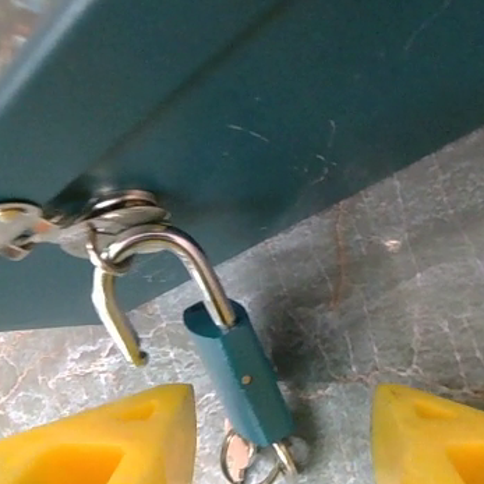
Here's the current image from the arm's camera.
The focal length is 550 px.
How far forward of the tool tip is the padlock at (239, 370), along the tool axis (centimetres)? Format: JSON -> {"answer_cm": 1.1}
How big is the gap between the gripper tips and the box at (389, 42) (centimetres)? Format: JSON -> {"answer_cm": 6.2}
